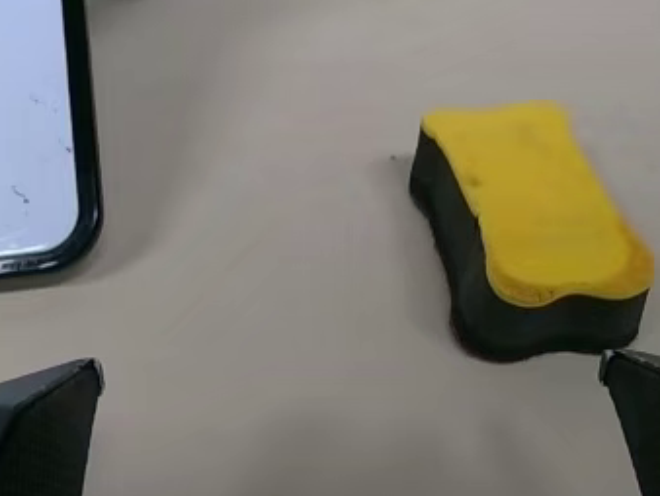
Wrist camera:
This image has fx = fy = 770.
**Please report the distance between the lens and the eraser. Measure in mm.**
157

**What gripper opening do I need for the eraser (mm)?**
38

